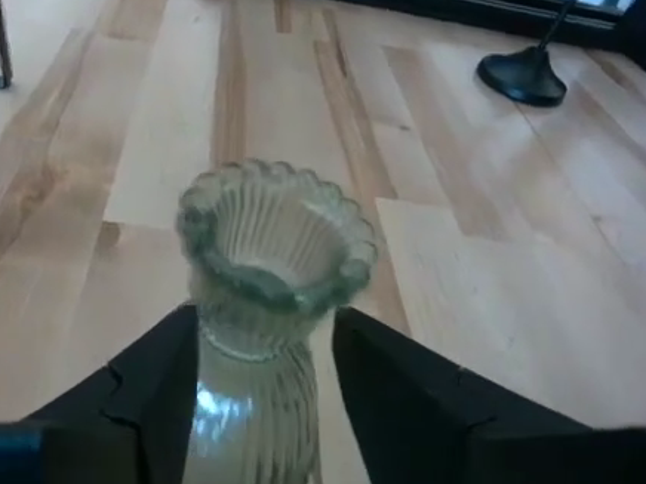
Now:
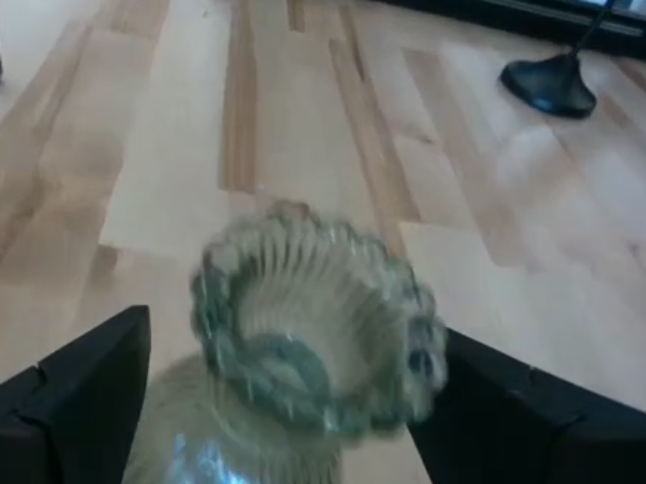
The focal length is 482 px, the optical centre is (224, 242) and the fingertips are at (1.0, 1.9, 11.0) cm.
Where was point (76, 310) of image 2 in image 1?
[86, 276]
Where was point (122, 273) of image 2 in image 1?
[125, 244]
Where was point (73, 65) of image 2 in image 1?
[76, 68]
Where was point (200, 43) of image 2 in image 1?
[193, 46]
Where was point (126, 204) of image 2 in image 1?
[128, 187]
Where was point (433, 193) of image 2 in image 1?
[408, 174]
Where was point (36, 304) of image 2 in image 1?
[50, 271]
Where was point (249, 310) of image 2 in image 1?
[226, 238]
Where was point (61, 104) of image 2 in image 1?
[67, 103]
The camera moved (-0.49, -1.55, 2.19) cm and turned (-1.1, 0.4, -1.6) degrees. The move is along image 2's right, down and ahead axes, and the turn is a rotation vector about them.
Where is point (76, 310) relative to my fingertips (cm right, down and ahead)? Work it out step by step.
Same point in image 1: (86, 276)
Lens distortion: small
With the camera's turn undone = (86, 276) rotated by (1.1, -0.4, 1.6) degrees = (82, 263)
Shift in y = 263 - 310 = -47 px
Pixels from centre = 263 - 242 = 21 px
Depth = (focal length * move down - pixels from centre * move ahead) / shift = (482 * (-1.55) - 21 * 2.19) / (-47) = (-747.1 - 45.99) / (-47) = -793.09 / (-47) = 16.9 cm
Right of the camera = (x - centre x) * depth / focal length = (76 - 224) * 16.9 / 482 = -5.2 cm
Down from the camera = (y - centre y) * depth / focal length = (310 - 242) * 16.9 / 482 = 2.4 cm
Offset = (right, down, depth) - fingertips = (-5.2, 2.4, 16.9) - (1.0, 1.9, 11.0) = (-6.2, 0.5, 5.9) cm
Between the fingers? no
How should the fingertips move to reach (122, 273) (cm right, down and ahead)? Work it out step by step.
Same point in image 1: (125, 244)
Lens distortion: small
With the camera's turn undone = (125, 244) rotated by (1.1, -0.4, 1.6) degrees = (122, 232)
Shift in y = 232 - 273 = -41 px
Pixels from centre = 232 - 242 = -10 px
Depth = (focal length * move down - pixels from centre * move ahead) / shift = (482 * (-1.55) - (-10) * 2.19) / (-41) = (-747.1 - (-21.9)) / (-41) = -725.2 / (-41) = 17.7 cm
Right of the camera = (x - centre x) * depth / focal length = (122 - 224) * 17.7 / 482 = -3.7 cm
Down from the camera = (y - centre y) * depth / focal length = (273 - 242) * 17.7 / 482 = 1.1 cm
Offset = (right, down, depth) - fingertips = (-3.7, 1.1, 17.7) - (1.0, 1.9, 11.0) = (-4.7, -0.8, 6.7) cm
Between the fingers? no
